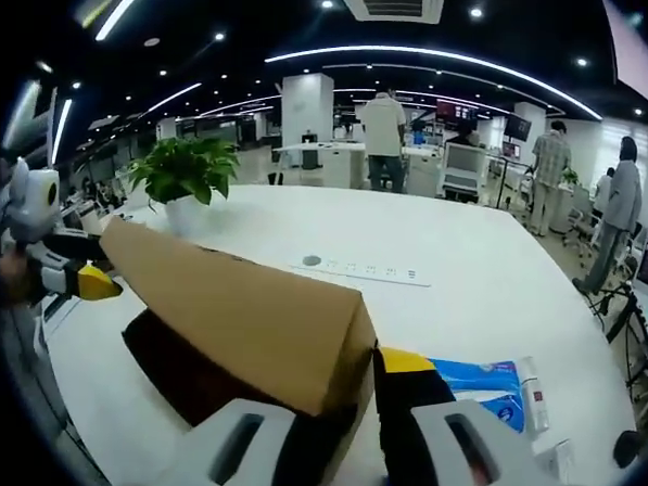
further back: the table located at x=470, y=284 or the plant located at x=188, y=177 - the plant
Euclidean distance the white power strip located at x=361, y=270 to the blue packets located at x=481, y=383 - 1.1ft
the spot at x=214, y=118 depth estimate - 17.8ft
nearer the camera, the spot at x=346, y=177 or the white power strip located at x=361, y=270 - the white power strip located at x=361, y=270
